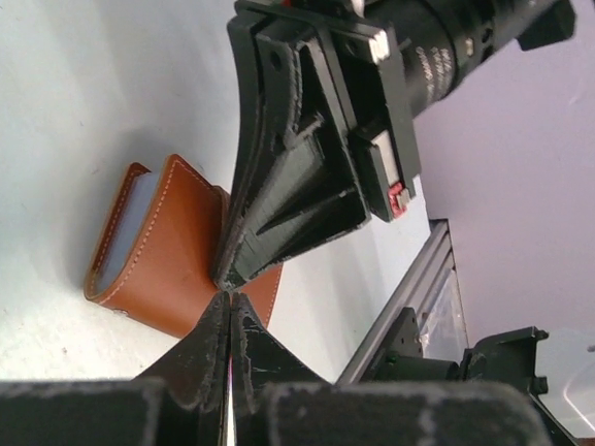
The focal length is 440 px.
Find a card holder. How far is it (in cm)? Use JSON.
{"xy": [146, 281], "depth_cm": 19.4}
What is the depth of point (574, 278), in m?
0.583
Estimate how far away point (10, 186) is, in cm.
17.6
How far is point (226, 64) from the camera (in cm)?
28.2
